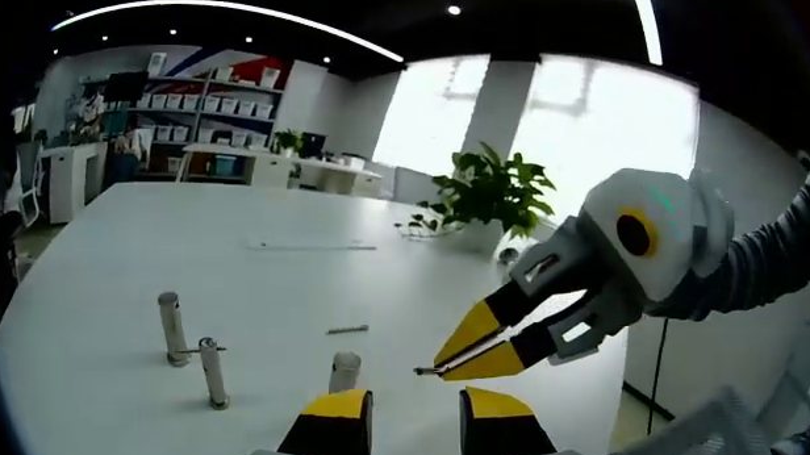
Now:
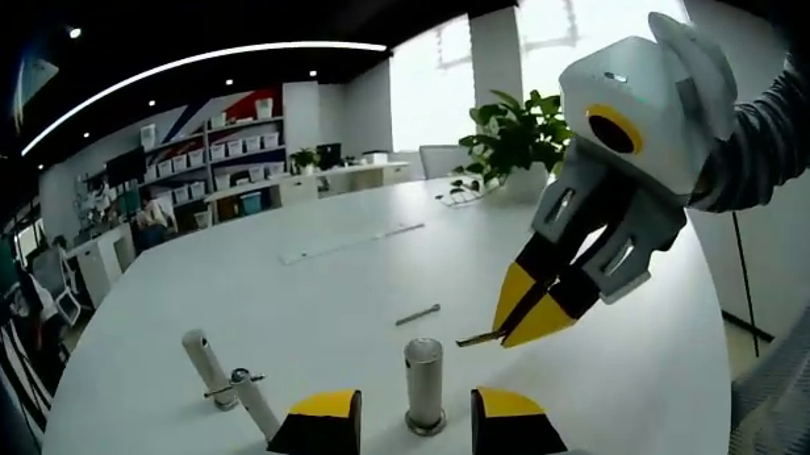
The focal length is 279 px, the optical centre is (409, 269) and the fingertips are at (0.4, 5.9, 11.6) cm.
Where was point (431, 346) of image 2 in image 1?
[354, 359]
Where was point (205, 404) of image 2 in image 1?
[158, 356]
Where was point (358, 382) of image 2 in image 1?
[289, 371]
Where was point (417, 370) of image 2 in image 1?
[340, 374]
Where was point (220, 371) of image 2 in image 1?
[181, 331]
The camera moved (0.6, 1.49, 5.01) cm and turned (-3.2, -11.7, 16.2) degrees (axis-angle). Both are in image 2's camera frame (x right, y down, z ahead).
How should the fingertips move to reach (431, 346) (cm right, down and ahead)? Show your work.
In image 1: (354, 359)
Lens distortion: small
With the camera's turn undone = (354, 359) rotated by (3.2, 11.7, -16.2) degrees = (436, 345)
Disparity in x = 436 - 431 = 5 px, too small to triangulate
Depth ~ 13.7 cm
Right of the camera = (x - centre x) * depth / focal length = (431 - 409) * 13.7 / 279 = 1.1 cm
Down from the camera = (y - centre y) * depth / focal length = (346 - 269) * 13.7 / 279 = 3.8 cm
Offset = (right, down, depth) - fingertips = (1.1, 3.8, 13.7) - (0.4, 5.9, 11.6) = (0.7, -2.1, 2.1) cm
Would the fingertips close on that exact spot? no
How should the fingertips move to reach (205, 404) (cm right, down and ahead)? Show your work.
In image 1: (158, 356)
Lens distortion: too large to triangulate
Depth ~ 16.1 cm
Right of the camera ~ -16.4 cm
Down from the camera ~ 10.9 cm
Offset = (right, down, depth) - fingertips = (-16.4, 10.9, 16.1) - (0.4, 5.9, 11.6) = (-16.8, 5.0, 4.5) cm
Would the fingertips close on that exact spot? no
